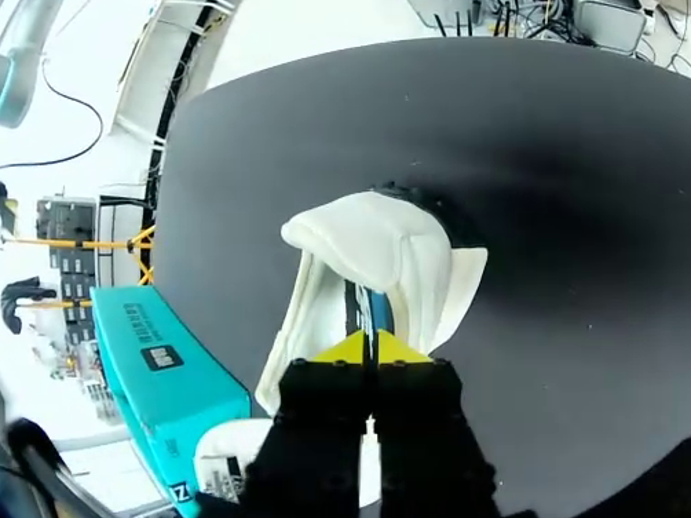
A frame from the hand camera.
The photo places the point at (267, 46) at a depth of 147.3 cm.
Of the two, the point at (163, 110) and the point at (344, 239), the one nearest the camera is the point at (344, 239).
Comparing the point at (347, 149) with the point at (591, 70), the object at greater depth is the point at (347, 149).
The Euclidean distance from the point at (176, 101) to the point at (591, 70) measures 330.7 cm.
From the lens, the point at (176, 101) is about 232.6 cm away.
